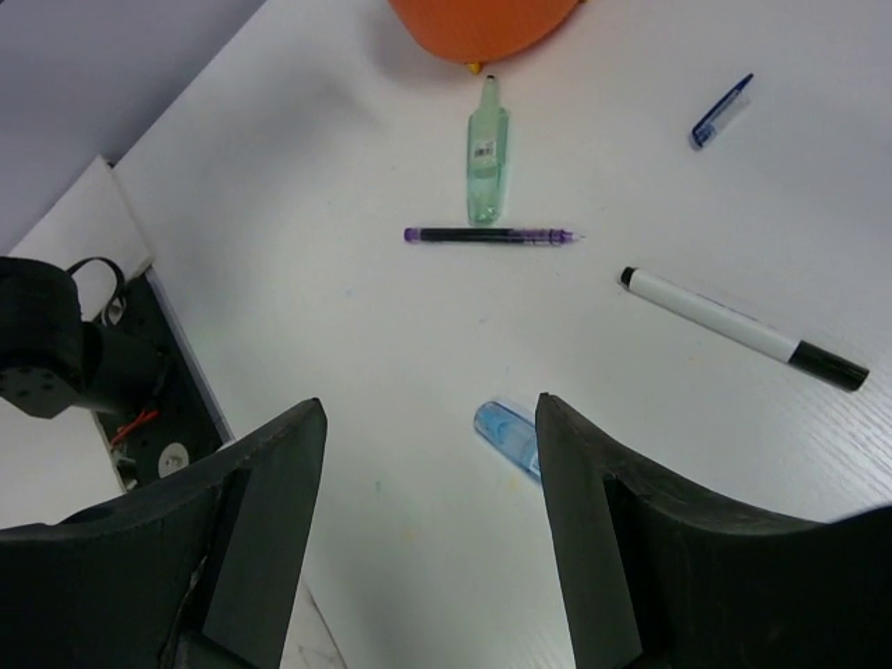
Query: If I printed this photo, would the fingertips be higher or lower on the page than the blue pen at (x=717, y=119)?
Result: lower
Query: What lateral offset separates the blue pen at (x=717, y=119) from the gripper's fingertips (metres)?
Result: 0.160 metres to the right
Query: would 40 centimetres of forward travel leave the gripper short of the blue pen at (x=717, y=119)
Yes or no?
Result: no
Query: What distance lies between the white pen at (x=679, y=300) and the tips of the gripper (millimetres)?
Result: ~194 millimetres
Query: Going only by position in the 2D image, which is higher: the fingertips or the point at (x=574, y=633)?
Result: the fingertips
